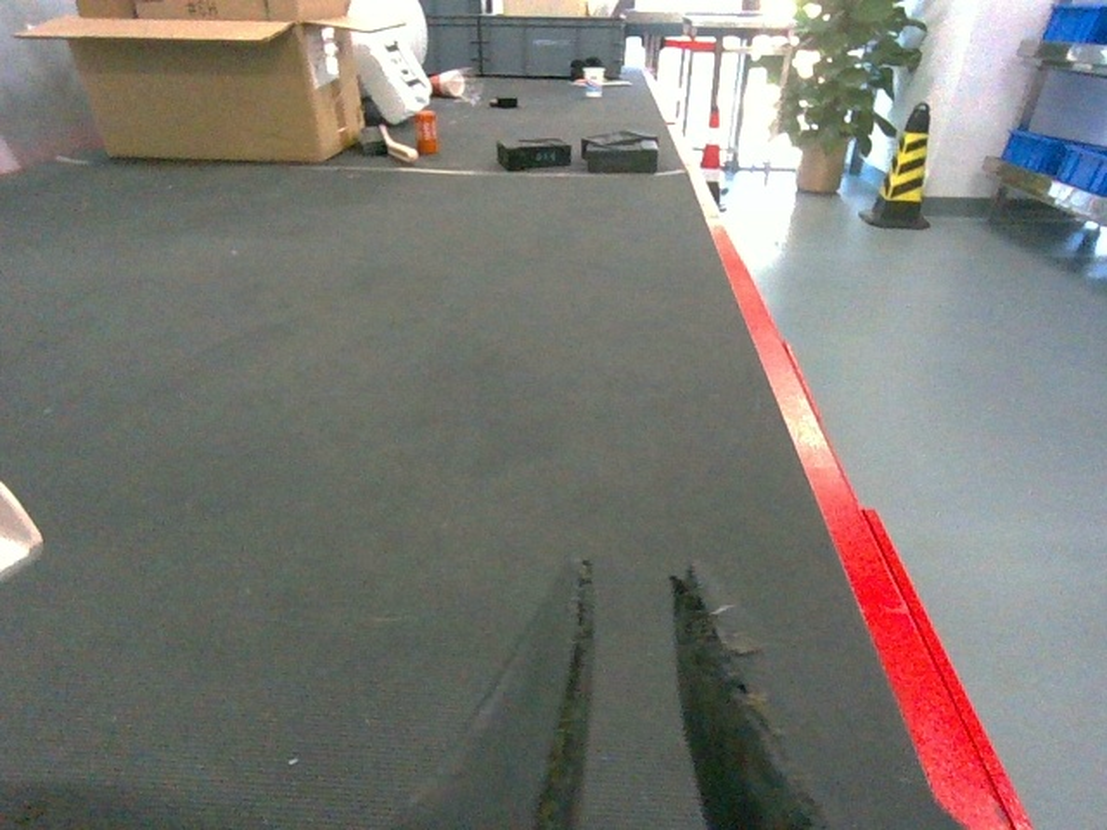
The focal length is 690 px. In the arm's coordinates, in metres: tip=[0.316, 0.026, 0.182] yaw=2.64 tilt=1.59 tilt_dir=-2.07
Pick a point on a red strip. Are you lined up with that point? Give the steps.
Red strip: pixel (966, 777)
Going straight down, the gripper lands: below the picture
Error right in the picture ≈ 0.169 m
Error up in the picture ≈ 0.118 m
Picture right, in the arm's axes = (cos(yaw), sin(yaw)) = (cos(2.64), sin(2.64)) = (-0.877, 0.481)
Picture up, in the arm's axes = (-sin(yaw), cos(yaw)) = (-0.481, -0.877)
Move = error right * picture right + error up * picture up = 0.169 * (-0.877, 0.481) + 0.118 * (-0.481, -0.877) = (-0.205, -0.022) m
Target = tip + move = (0.316, 0.026) + (-0.205, -0.022) = (0.111, 0.004) m
Length of the move = sqrt((-0.205)^2 + (-0.022)^2) = 0.206 m
Lined up (within 0.02 m)? 0.206 >= 0.02, so no
